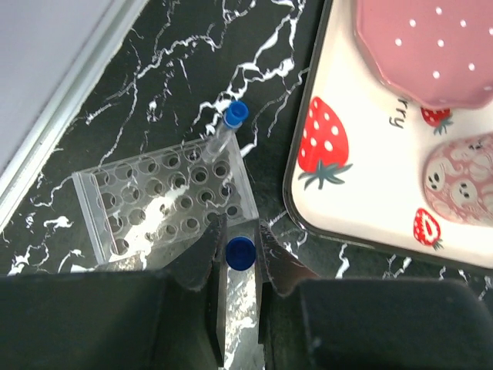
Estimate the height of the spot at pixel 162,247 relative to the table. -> about 0.0 in
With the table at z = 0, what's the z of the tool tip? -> about 5.2 in
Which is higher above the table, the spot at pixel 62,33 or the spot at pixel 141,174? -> the spot at pixel 62,33
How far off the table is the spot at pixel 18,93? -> about 1.0 in
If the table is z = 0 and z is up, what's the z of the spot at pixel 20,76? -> about 1.3 in
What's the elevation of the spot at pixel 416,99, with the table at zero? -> about 0.7 in
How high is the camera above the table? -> about 11.0 in
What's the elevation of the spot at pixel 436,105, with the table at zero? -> about 0.9 in
